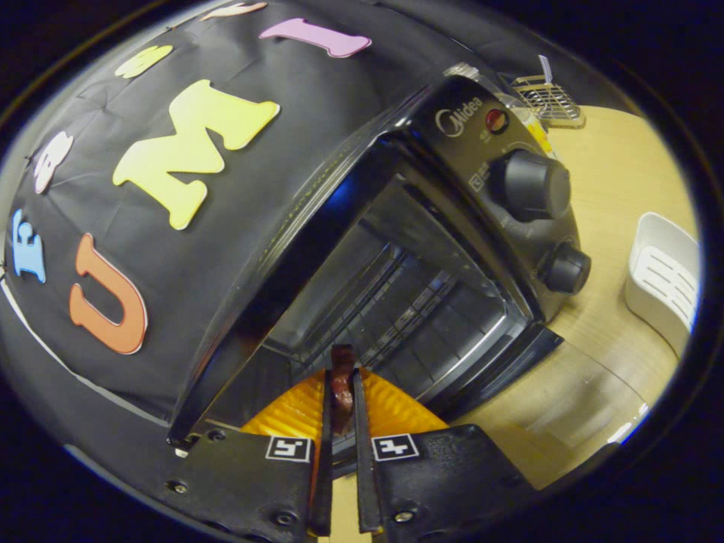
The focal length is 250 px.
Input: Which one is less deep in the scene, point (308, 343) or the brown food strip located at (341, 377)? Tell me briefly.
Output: The brown food strip located at (341, 377), I think.
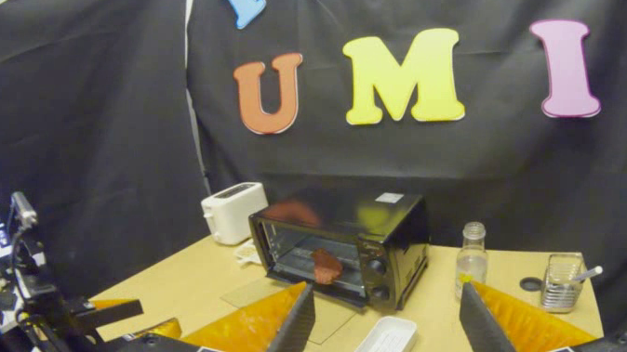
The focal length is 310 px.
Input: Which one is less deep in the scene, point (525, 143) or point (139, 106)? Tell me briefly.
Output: Point (525, 143), I think.
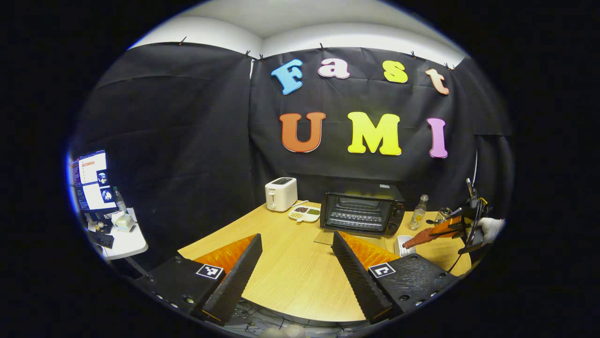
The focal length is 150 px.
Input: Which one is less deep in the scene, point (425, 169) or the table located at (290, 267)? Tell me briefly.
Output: The table located at (290, 267), I think.
